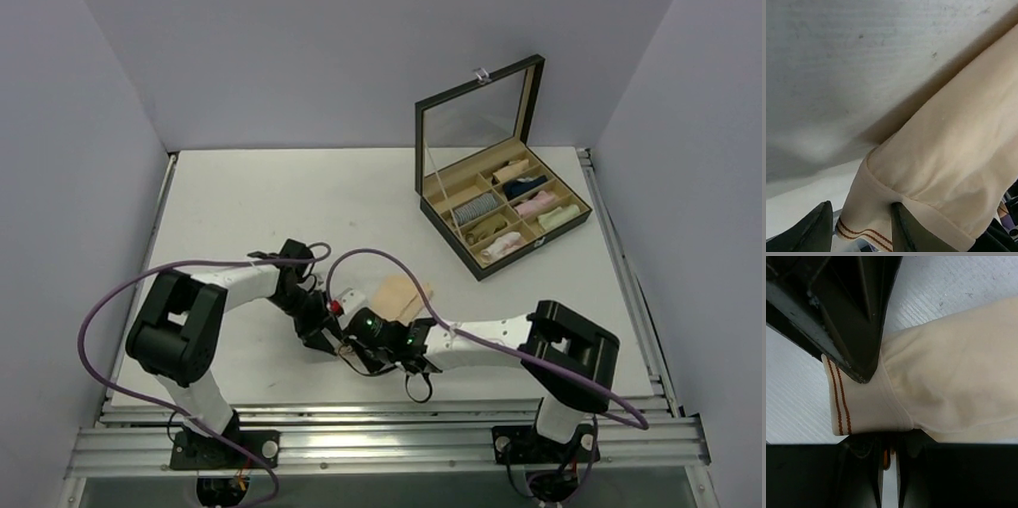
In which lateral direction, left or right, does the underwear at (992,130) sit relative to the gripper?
right
